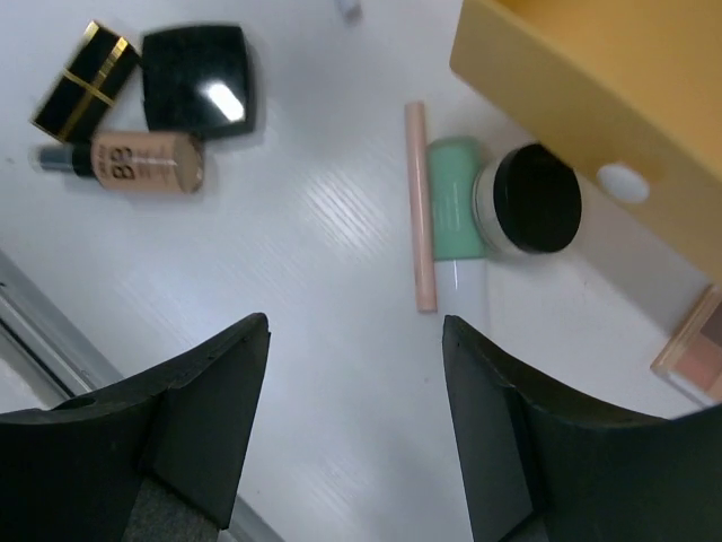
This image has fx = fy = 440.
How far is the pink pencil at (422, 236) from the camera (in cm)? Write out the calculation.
Physical span ≈ 13.1 cm
Opposite edges: (414, 102), (427, 310)
Span in pixels = sqrt((427 - 414)^2 + (310 - 102)^2) = 208 px
Distance = focal length * physical span / span in pixels = 440 * 13.1 / 208 = 27.7 cm
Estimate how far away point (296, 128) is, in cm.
28.4
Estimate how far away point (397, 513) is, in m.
0.276
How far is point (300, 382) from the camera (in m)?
0.279
